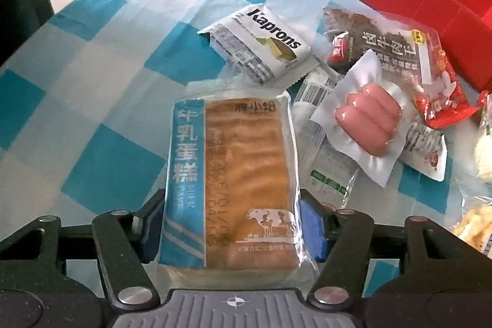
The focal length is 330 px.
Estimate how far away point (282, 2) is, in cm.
30.8
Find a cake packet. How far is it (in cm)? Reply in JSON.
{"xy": [271, 52], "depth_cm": 24.6}
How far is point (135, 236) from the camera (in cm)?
9.9
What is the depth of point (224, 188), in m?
0.143
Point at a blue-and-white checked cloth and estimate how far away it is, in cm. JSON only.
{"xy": [66, 134], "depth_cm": 21.8}
